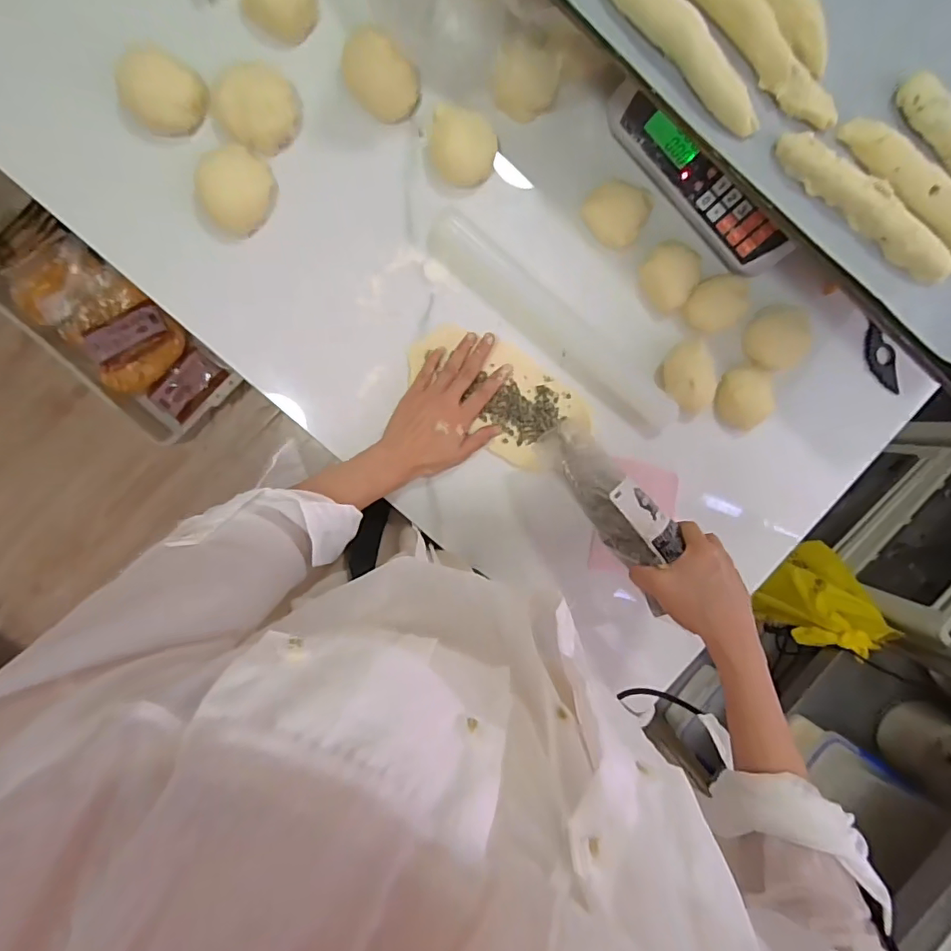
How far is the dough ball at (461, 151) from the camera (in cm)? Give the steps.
Edge pixels: (461, 107), (461, 189)
True size ≈ 7.9 cm
Apparent size = 189 − 107 = 82 px
Focal length ≈ 540 px
Distance = focal length × true size / apparent size = 540 × 7.9 / 82 = 52.0 cm
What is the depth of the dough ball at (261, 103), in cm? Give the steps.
Edge pixels: (258, 62), (258, 153)
True size ≈ 8.3 cm
Apparent size = 153 − 62 = 91 px
Distance = focal length × true size / apparent size = 540 × 8.3 / 91 = 49.3 cm
